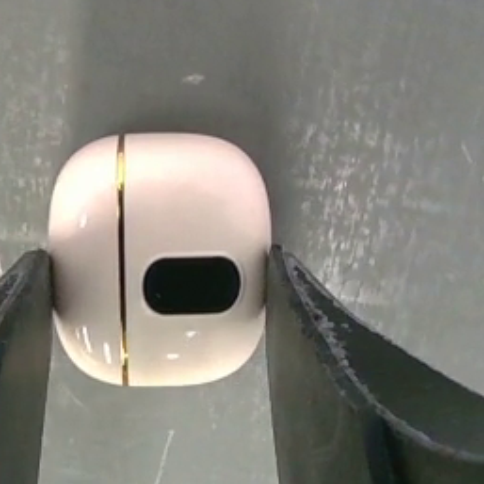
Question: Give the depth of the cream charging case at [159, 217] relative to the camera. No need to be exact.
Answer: 14 cm.

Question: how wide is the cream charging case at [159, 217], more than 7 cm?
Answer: No.

